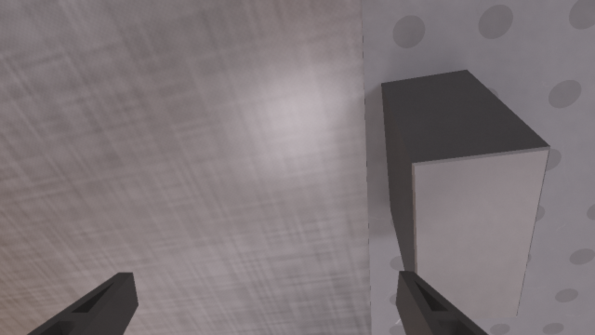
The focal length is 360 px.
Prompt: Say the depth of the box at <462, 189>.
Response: 0.127 m

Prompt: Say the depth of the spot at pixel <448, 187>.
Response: 0.127 m

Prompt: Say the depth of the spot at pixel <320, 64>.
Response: 0.192 m

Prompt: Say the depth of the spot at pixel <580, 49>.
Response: 0.178 m

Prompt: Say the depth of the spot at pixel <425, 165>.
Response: 0.122 m

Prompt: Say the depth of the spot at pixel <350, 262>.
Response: 0.270 m

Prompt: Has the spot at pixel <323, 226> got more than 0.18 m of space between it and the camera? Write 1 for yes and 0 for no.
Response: 1

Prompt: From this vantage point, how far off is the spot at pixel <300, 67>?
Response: 0.194 m

